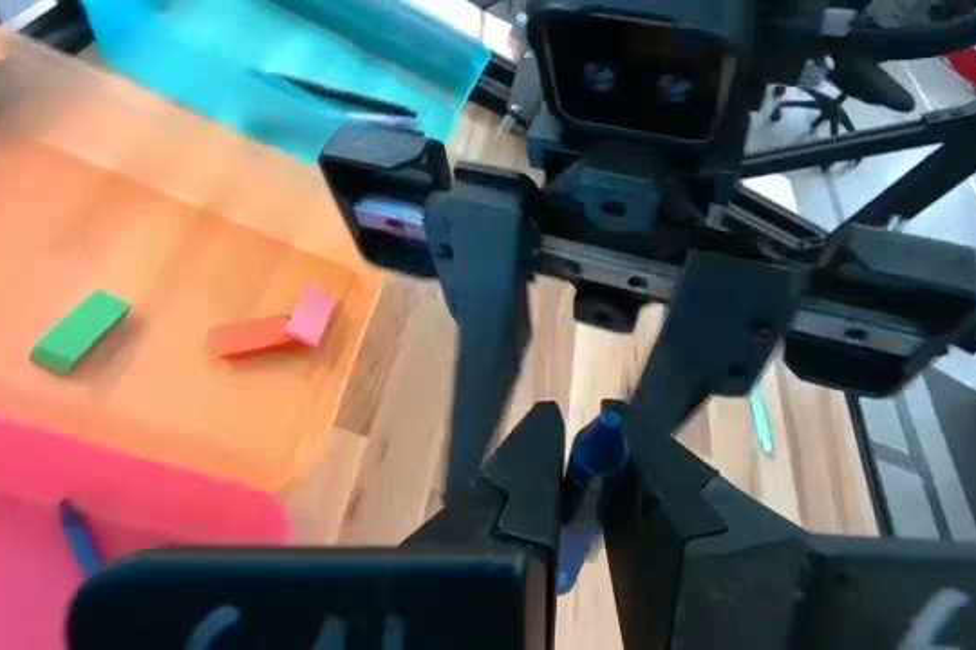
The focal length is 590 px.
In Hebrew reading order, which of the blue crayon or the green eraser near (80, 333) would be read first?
the blue crayon

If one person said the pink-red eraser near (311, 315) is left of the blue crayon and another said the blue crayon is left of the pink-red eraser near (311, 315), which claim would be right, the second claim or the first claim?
the first claim

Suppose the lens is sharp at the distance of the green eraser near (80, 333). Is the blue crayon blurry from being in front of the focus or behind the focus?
in front of the focus

